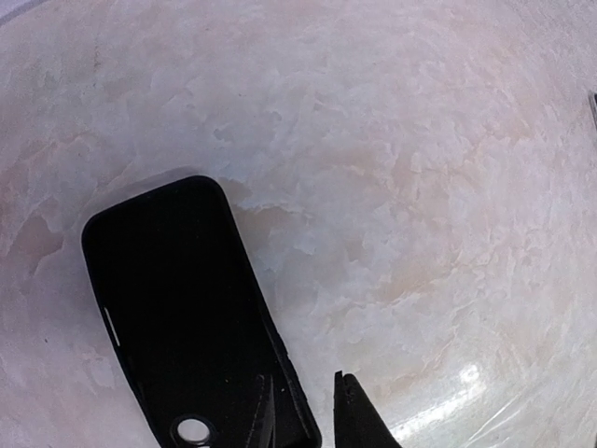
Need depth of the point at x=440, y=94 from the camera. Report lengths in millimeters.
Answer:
approx. 188 millimeters
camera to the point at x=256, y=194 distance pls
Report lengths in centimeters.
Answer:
approx. 16.1 centimeters
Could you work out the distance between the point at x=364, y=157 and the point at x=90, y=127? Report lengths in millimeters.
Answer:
approx. 154 millimeters
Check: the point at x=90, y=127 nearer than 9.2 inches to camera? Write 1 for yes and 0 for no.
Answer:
1
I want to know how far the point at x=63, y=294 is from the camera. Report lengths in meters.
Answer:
approx. 0.139 meters
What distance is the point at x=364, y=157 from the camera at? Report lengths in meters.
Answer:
approx. 0.173 meters
